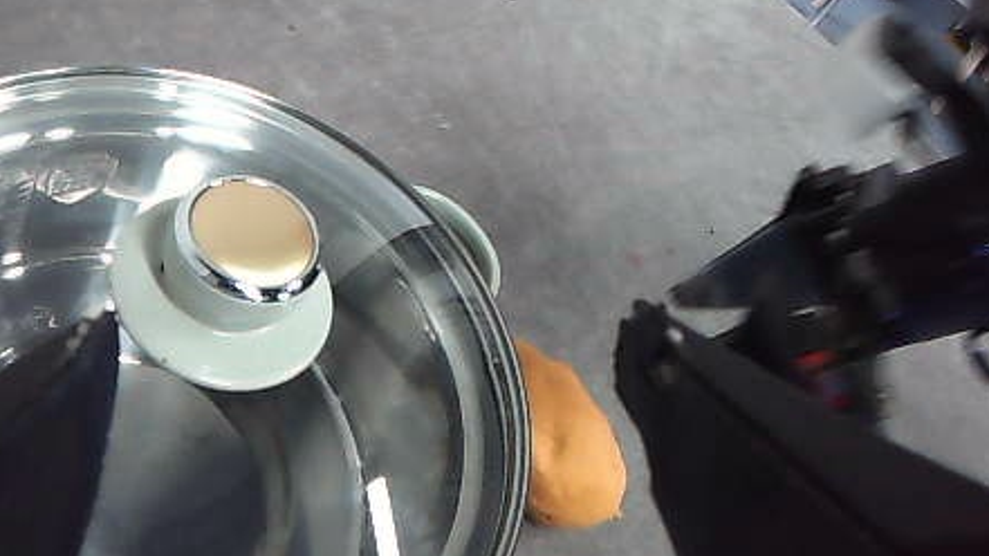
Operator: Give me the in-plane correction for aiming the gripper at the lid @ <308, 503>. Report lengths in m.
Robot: Left 0.027m / down 0.224m
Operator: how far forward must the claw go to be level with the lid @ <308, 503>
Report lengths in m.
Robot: ~0.232m
